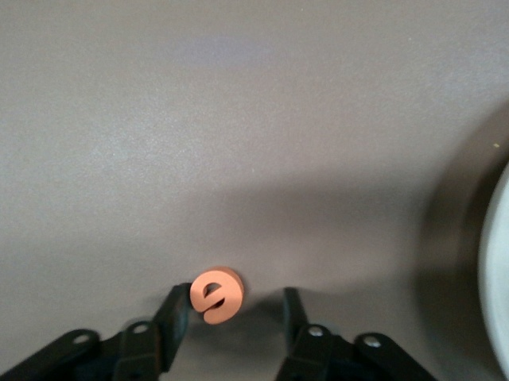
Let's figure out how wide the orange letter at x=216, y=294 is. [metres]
0.027 m

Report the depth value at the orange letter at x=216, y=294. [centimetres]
14.8 cm

